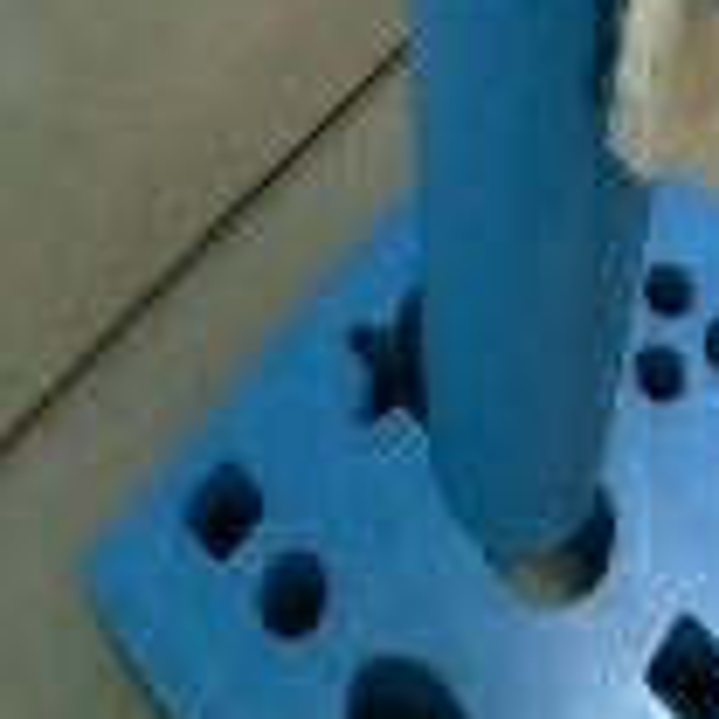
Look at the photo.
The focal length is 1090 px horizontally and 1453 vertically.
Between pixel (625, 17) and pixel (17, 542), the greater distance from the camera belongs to pixel (17, 542).
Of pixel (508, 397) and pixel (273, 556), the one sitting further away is pixel (273, 556).
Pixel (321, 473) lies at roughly 35.8 centimetres from the camera.
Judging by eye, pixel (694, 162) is 45.7 centimetres from the camera.
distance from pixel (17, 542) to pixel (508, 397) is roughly 28.3 centimetres
